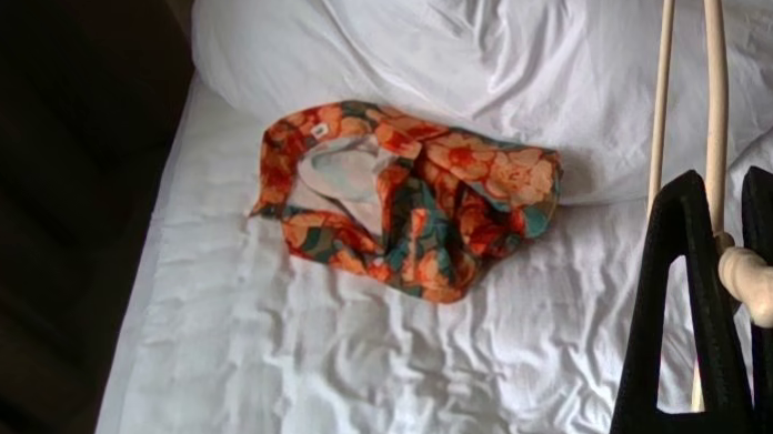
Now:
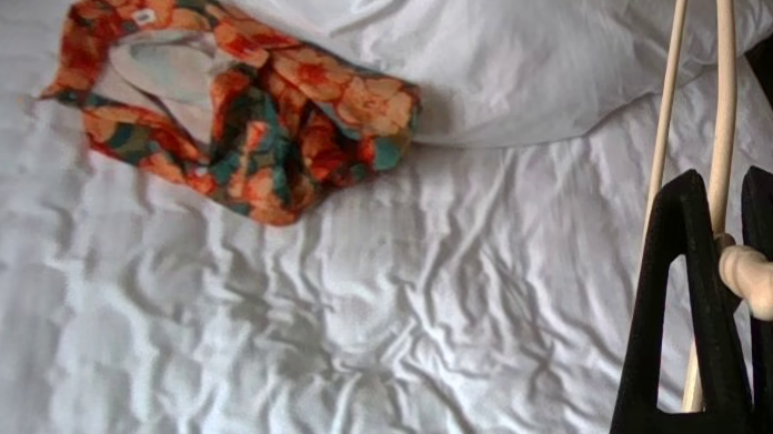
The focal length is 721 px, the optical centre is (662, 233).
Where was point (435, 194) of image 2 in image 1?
[587, 253]
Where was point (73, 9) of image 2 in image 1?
[266, 134]
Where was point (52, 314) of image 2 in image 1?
[273, 406]
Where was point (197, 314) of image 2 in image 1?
[387, 394]
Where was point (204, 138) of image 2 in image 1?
[377, 230]
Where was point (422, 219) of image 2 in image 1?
[577, 279]
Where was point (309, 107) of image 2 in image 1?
[461, 187]
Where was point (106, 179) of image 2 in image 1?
[304, 279]
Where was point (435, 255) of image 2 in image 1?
[593, 313]
